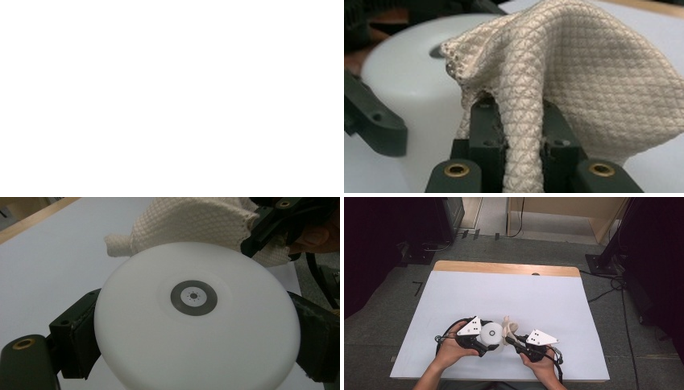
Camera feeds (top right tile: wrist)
depth at the white bowl at <419, 87> (cm): 11.5
distance from camera to the cream cloth at <582, 80> (cm): 10.0
depth at the surface at <604, 149> (cm): 11.1
dist the cream cloth at <582, 80> to the surface at <529, 36> (cm): 2.7
